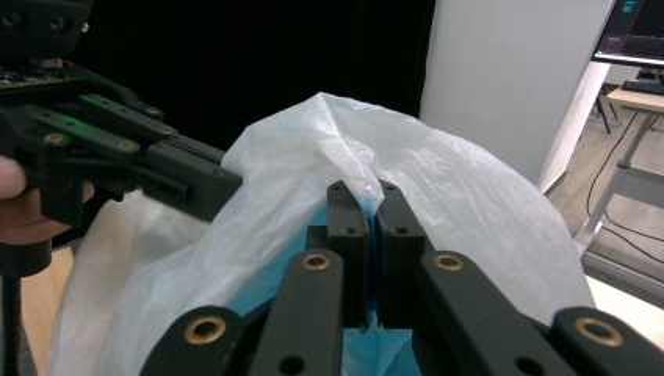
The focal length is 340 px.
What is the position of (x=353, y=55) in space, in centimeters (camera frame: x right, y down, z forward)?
(10.0, -60.4, 155.7)

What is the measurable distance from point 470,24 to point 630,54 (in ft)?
2.163

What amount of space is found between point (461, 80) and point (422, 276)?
6.291 feet

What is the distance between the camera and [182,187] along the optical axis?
0.462 feet

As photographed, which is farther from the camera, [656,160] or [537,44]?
[656,160]

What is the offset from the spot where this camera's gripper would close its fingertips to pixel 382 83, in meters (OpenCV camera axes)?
(0.243, -0.513, 1.551)

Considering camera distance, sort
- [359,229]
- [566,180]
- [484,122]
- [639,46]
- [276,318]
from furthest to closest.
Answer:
[566,180], [484,122], [639,46], [359,229], [276,318]

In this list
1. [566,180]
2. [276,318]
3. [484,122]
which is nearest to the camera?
[276,318]

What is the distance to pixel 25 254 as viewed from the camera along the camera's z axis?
6.85 inches

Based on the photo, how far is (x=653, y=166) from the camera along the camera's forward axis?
2513 millimetres

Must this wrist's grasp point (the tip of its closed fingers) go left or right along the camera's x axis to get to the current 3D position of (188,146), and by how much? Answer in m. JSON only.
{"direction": "left", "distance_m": 0.073}

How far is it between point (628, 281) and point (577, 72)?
92.5 centimetres

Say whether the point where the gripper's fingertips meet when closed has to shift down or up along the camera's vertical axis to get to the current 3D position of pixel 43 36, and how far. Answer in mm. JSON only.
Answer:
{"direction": "up", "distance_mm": 76}

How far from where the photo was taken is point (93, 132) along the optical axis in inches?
5.53

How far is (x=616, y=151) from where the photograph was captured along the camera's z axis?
275.8cm

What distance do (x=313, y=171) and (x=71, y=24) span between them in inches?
5.80

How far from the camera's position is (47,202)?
144mm

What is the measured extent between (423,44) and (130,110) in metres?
1.725

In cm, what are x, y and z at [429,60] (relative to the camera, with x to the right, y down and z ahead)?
(53.4, -69.0, 184.2)

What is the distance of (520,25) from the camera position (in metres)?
1.536

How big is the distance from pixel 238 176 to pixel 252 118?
1.345 m

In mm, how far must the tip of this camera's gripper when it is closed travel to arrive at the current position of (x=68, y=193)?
123

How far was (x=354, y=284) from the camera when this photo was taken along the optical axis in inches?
3.10

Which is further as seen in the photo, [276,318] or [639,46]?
[639,46]

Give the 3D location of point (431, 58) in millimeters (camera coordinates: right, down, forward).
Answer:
(540, -695, 1832)

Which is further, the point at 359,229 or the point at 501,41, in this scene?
the point at 501,41

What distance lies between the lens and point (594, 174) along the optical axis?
2.346 metres
